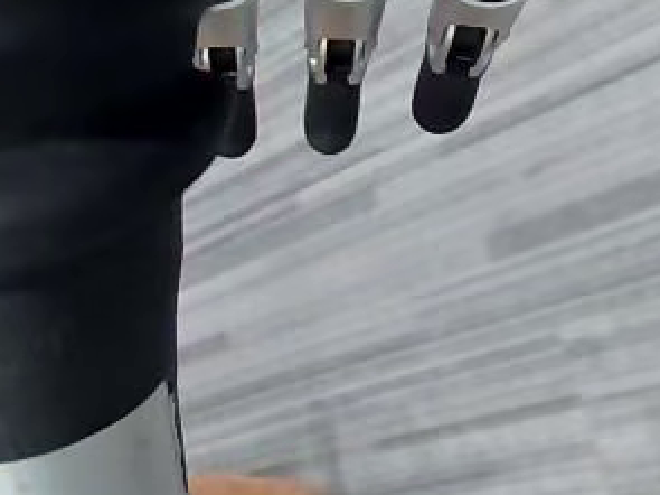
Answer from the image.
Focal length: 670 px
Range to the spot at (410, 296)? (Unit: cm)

60.5 centimeters

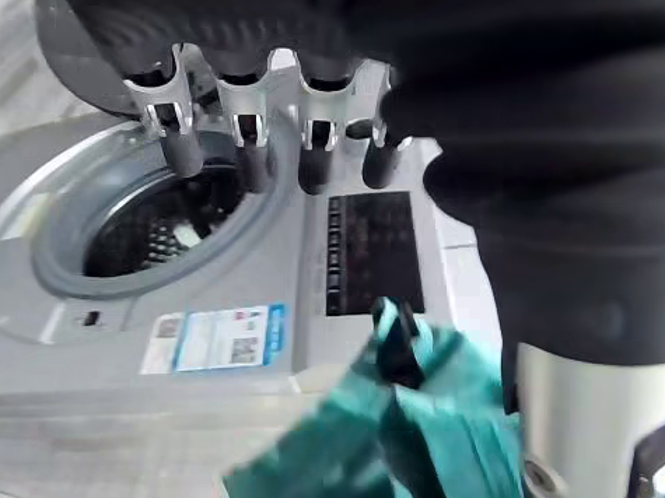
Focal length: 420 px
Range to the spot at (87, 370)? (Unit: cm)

36.6 centimeters

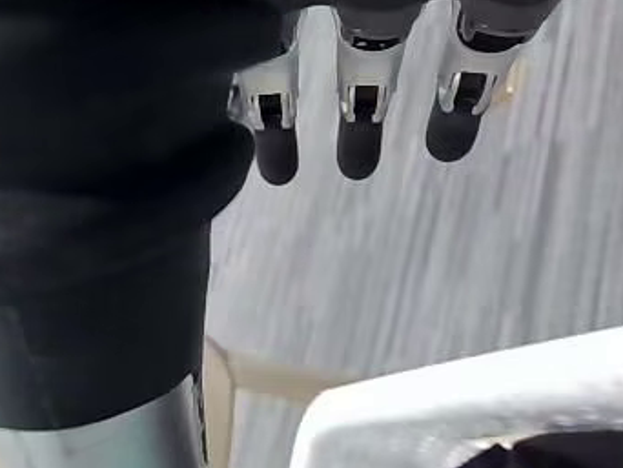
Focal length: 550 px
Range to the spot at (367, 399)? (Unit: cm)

26.1 centimeters

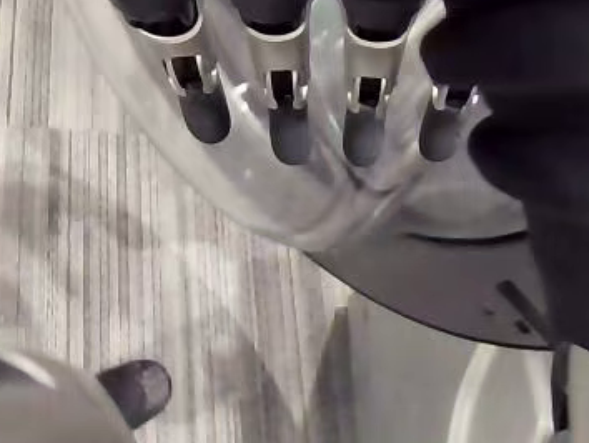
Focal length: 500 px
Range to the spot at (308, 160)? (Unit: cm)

20.9 centimeters

